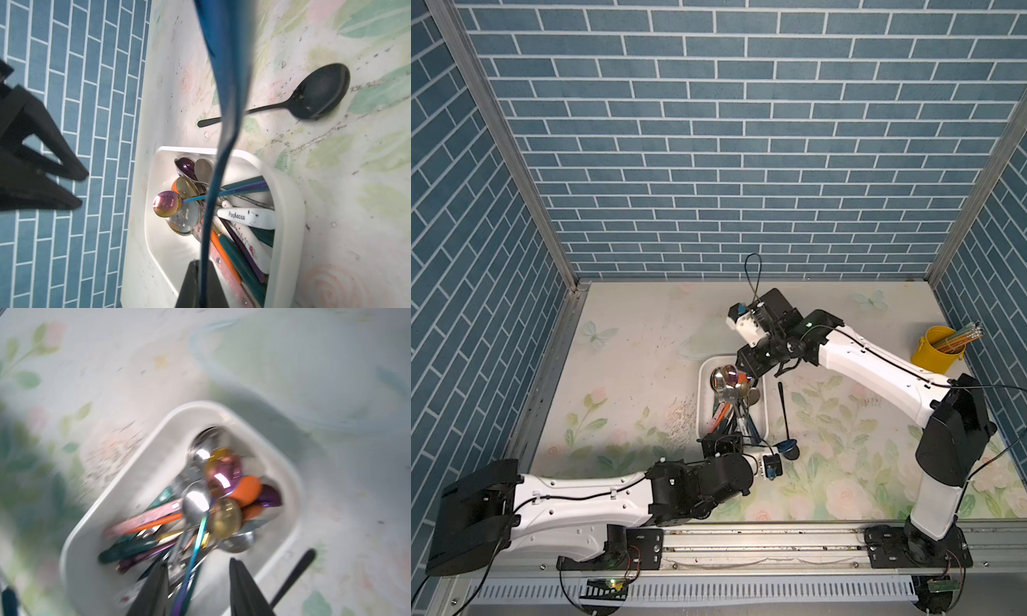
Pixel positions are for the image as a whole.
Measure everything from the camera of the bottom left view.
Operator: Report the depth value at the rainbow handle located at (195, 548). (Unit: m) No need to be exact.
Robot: ~0.23m
